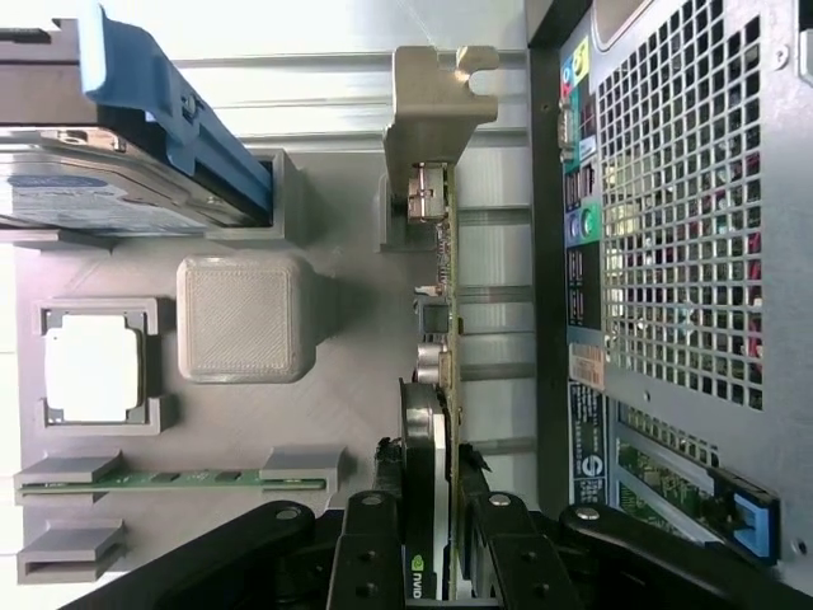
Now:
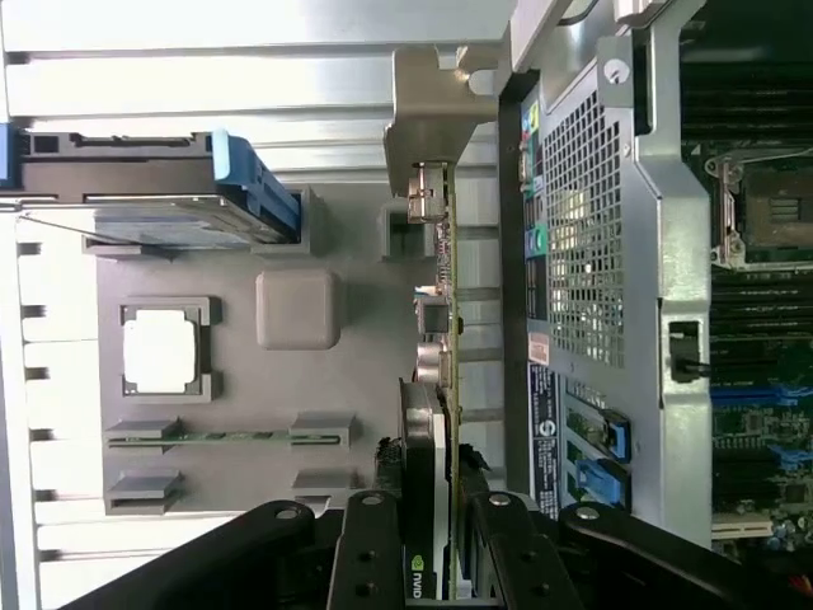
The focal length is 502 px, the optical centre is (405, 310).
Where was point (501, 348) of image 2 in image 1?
[533, 364]
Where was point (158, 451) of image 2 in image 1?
[86, 500]
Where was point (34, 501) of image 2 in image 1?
out of view
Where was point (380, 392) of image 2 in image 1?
[378, 419]
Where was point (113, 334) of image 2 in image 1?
[33, 346]
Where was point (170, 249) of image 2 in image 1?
[107, 236]
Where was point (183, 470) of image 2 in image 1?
[128, 519]
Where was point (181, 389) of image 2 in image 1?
[120, 417]
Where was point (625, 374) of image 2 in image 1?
[767, 421]
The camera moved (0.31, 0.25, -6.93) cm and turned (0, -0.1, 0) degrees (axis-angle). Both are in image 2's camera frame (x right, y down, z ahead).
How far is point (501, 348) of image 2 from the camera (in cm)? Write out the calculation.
In image 1: (533, 364)
Lens distortion: small
With the camera's turn undone = (533, 364) rotated by (0, 0.1, 0) degrees = (534, 364)
Disparity in x = 534 - 501 = 33 px
Pixels from centre = 534 - 405 = 129 px
Depth = (focal length * move right - pixels from centre * move ahead) / disparity = (502 * 0.31 - 129 * (-6.93)) / 33 = (155.62 - (-893.97)) / 33 = 1049.59 / 33 = 31.8 cm
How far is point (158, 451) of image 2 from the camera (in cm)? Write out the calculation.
In image 1: (86, 500)
Lens distortion: small
With the camera's turn undone = (86, 500) rotated by (0, 0.1, 0) degrees = (87, 500)
Disparity in x = 87 - 158 = -71 px
Pixels from centre = 87 - 405 = -318 px
Depth = (focal length * move right - pixels from centre * move ahead) / disparity = (502 * 0.31 - (-318) * (-6.93)) / (-71) = (155.62 - 2203.74) / (-71) = -2048.12 / (-71) = 28.8 cm
